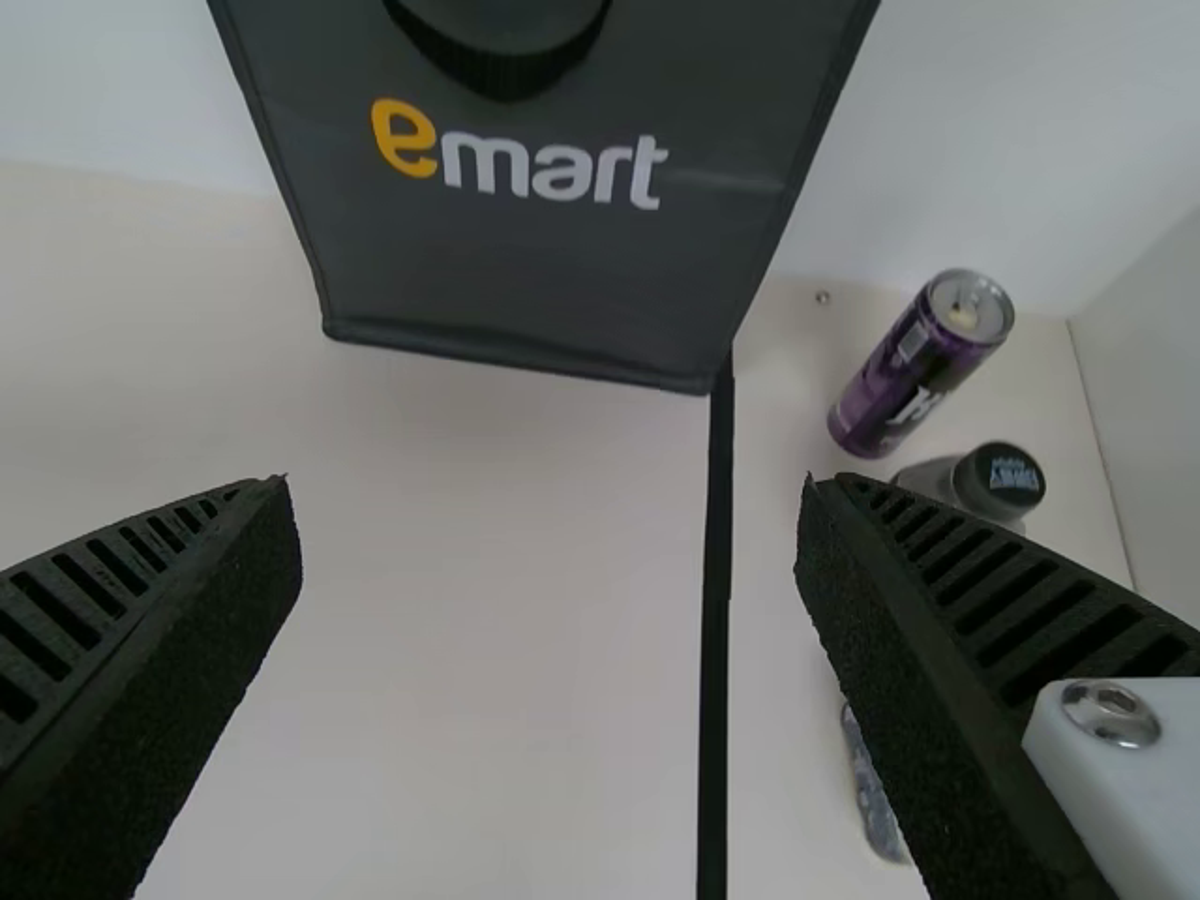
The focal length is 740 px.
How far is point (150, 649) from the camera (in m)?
0.075
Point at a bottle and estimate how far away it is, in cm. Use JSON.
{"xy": [994, 482], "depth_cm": 36.4}
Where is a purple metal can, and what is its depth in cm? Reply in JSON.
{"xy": [960, 317], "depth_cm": 43.2}
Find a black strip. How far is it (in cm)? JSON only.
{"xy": [719, 520], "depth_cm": 51.8}
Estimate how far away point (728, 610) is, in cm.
48.8
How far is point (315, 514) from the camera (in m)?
0.484
